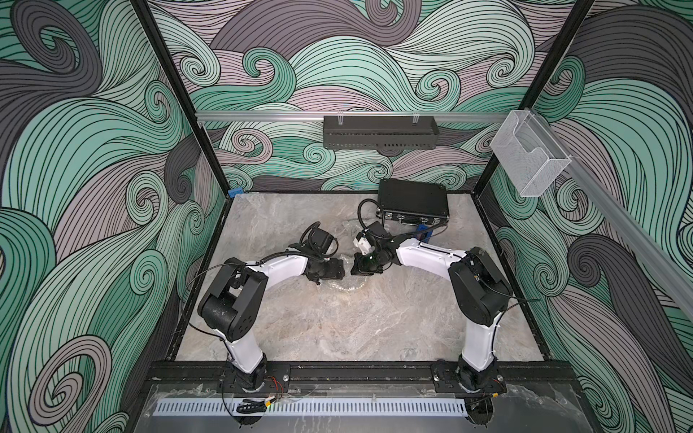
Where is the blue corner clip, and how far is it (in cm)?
(232, 192), 124.5 cm
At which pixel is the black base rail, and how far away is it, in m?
(218, 370), 0.760 m
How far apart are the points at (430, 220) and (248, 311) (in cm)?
82.2
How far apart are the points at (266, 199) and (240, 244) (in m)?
0.26
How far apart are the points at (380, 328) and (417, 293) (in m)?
0.18
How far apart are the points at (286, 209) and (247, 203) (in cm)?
18.3
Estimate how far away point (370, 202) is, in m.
0.88
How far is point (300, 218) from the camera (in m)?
1.14
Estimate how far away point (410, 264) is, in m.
0.67
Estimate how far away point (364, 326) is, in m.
0.85
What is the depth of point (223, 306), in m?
0.48
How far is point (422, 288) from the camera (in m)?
0.93
